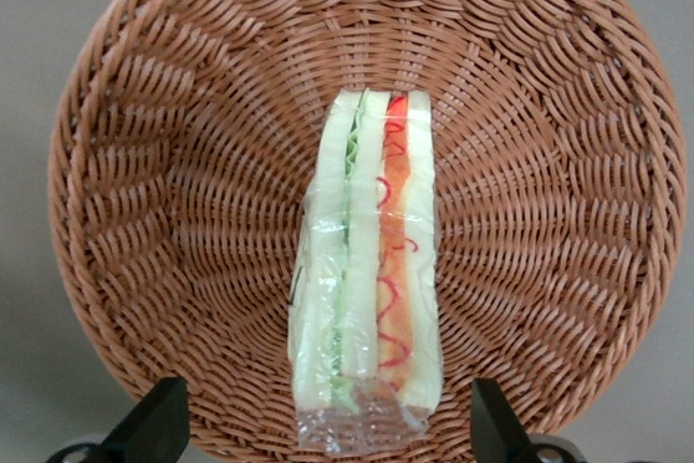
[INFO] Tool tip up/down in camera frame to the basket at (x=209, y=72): up
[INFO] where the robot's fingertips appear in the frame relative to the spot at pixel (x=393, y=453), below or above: above
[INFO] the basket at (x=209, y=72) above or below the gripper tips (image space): above
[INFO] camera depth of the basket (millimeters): 241
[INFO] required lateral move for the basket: left
